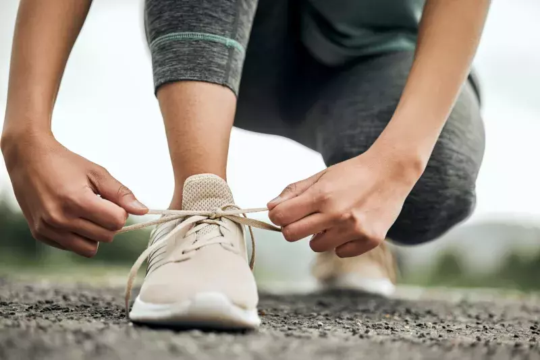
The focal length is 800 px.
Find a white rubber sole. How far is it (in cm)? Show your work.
Pixel: (196, 313)
Edges: (129, 313), (258, 315)
Size in the image = sqrt((258 - 129)**2 + (315 - 313)**2) = 129 px
Actual size ~ 9.9 cm
Depth = focal length * actual size / size in the image = 800 * 9.9 / 129 = 61.4 cm
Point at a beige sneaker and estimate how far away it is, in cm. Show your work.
Pixel: (200, 267)
Edges: (192, 326), (209, 174)
Size in the image = sqrt((209 - 192)**2 + (326 - 174)**2) = 153 px
Actual size ~ 12.6 cm
Depth = focal length * actual size / size in the image = 800 * 12.6 / 153 = 65.9 cm
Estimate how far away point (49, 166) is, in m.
0.677
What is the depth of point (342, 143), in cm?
97.0
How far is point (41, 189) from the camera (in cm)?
67.7
